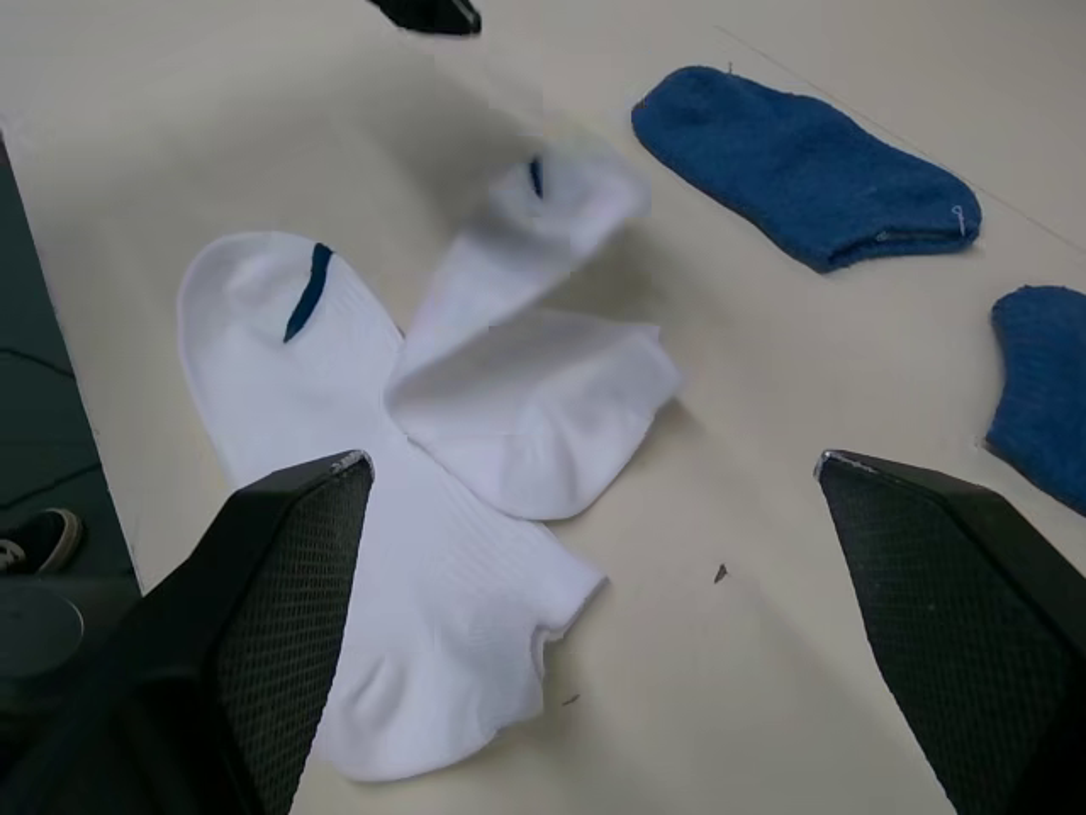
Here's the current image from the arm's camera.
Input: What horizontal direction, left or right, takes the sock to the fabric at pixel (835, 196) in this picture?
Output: Right
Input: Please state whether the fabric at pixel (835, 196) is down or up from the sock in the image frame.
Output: Up
